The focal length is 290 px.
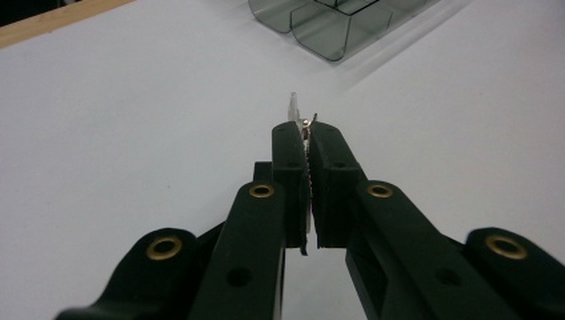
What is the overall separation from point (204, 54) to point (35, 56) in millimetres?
161

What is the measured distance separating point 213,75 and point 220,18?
9.7 centimetres

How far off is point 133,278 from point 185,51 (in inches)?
9.85

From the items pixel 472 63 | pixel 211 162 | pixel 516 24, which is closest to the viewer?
pixel 211 162

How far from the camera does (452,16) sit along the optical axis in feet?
0.939

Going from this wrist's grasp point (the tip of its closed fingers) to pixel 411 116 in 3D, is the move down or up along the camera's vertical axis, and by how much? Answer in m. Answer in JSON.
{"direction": "up", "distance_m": 0.037}

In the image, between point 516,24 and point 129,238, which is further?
point 516,24

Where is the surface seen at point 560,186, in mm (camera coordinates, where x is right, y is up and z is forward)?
(162, -15, 166)

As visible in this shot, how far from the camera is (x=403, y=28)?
27.5 centimetres

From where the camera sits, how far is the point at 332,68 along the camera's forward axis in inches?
9.47

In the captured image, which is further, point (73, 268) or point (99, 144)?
point (99, 144)

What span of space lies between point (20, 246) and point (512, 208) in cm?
27.0

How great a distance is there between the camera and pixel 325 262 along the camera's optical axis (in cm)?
14.4

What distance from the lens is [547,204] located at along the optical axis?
0.524ft

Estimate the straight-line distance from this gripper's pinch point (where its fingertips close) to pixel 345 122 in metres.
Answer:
0.102

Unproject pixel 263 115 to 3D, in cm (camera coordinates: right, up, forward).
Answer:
(-1.3, 3.2, 21.0)

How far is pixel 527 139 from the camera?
0.618 ft

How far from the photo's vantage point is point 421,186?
16.9cm

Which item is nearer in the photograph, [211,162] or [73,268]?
[73,268]

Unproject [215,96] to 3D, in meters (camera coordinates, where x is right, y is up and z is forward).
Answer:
(-0.051, 0.049, 0.224)

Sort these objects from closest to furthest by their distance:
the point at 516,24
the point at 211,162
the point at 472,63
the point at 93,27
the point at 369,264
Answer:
the point at 369,264 < the point at 211,162 < the point at 472,63 < the point at 516,24 < the point at 93,27

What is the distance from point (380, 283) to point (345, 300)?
0.241ft

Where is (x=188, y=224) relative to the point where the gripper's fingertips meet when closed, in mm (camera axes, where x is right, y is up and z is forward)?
(-62, -29, 46)

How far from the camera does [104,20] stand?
30.6cm

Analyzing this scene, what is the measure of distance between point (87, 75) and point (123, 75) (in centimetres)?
3.2

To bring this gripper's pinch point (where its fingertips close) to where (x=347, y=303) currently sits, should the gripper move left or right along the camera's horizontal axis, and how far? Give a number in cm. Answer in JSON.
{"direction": "right", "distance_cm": 2.0}

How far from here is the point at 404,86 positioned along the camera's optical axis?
225mm
